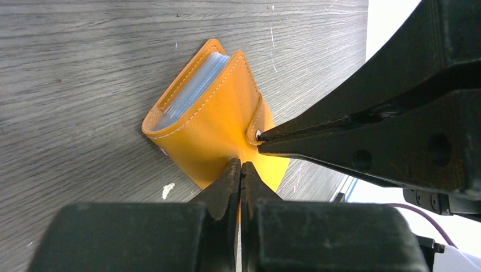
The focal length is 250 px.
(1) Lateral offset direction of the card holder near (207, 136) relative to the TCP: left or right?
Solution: left
